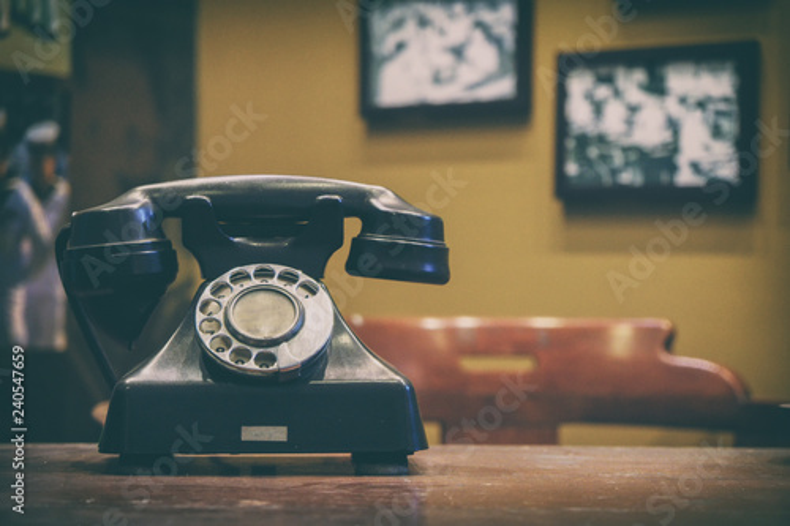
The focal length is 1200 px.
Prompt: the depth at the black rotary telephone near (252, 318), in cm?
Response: 70.8 centimeters

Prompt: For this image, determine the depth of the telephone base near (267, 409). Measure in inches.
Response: 26.4 inches

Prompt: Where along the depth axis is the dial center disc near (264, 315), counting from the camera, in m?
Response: 0.710 meters

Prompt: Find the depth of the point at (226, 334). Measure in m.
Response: 0.696 meters

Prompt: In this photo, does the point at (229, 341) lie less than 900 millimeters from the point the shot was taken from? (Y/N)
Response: Y

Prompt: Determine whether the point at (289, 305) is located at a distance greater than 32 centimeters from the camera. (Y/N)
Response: Y

